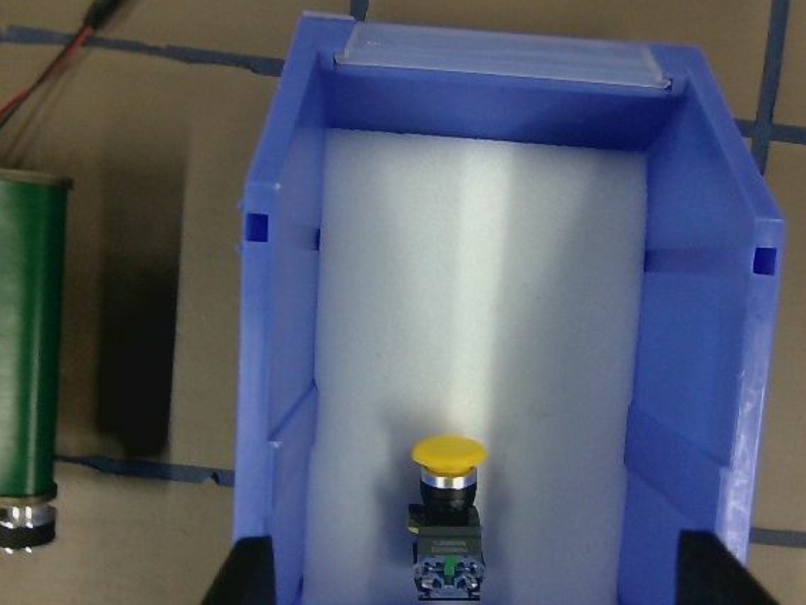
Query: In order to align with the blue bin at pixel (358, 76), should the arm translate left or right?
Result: left
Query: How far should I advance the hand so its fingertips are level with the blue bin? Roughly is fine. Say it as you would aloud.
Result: seventeen centimetres
